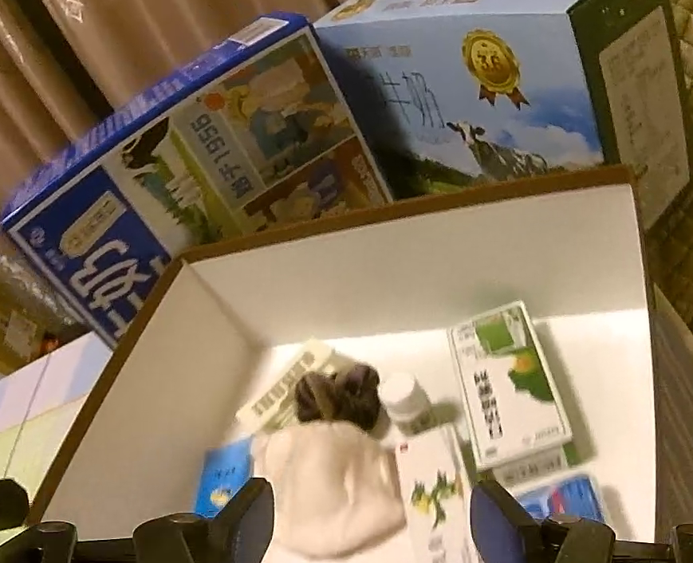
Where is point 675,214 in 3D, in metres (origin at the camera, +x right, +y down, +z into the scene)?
(0.334, -0.077, 0.546)

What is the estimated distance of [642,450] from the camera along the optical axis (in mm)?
301

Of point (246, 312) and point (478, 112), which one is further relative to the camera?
point (246, 312)

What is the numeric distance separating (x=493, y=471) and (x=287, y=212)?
27.6cm

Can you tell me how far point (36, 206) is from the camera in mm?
404

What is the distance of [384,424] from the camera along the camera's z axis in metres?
0.390

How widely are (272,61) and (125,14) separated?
111.2cm

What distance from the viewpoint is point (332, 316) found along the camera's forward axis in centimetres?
46.8

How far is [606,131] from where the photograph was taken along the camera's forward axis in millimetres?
338

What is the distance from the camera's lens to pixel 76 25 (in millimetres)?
1252

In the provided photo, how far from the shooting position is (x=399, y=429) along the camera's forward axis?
376 millimetres

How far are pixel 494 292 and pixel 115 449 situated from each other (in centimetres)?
28.3

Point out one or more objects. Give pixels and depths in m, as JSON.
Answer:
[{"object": "green-and-white carton", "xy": [508, 387], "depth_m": 0.339}, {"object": "blue tube", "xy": [218, 480], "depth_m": 0.422}, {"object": "dark scrunchie", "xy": [337, 395], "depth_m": 0.377}, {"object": "small white bottle", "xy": [408, 404], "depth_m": 0.354}, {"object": "white cloth", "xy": [332, 488], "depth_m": 0.336}, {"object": "brown-rimmed white box", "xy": [397, 285], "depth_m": 0.423}]

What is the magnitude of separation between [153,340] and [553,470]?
296 mm

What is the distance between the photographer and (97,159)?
41.0 centimetres

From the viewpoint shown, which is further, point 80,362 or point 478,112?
point 80,362

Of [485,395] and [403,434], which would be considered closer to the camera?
[485,395]

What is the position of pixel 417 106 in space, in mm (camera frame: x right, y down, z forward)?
(55, -141, 462)
